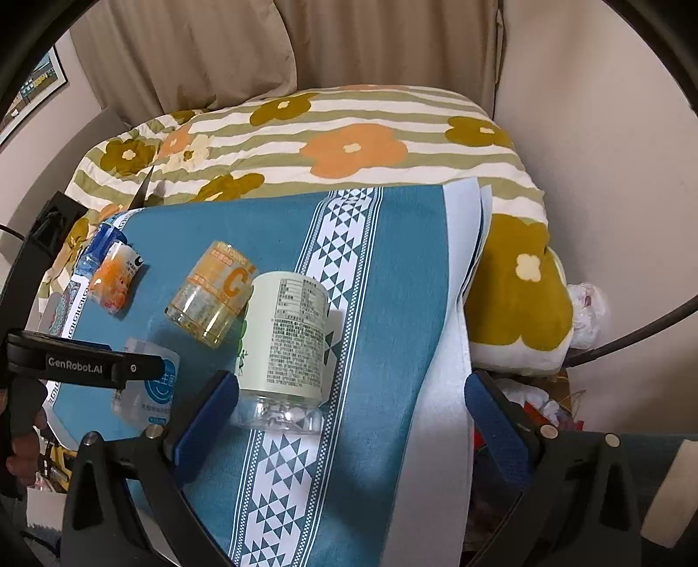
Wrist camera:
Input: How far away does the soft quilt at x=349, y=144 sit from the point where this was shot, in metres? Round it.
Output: Estimated at 0.65m.
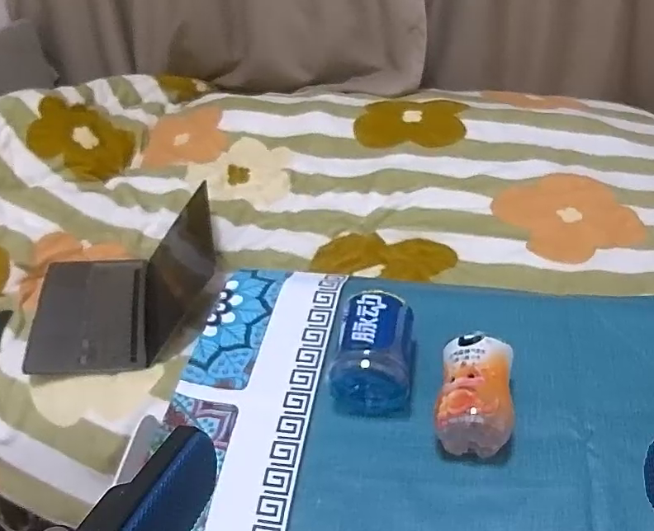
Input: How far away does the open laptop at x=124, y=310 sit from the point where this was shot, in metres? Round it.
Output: Estimated at 0.82m.
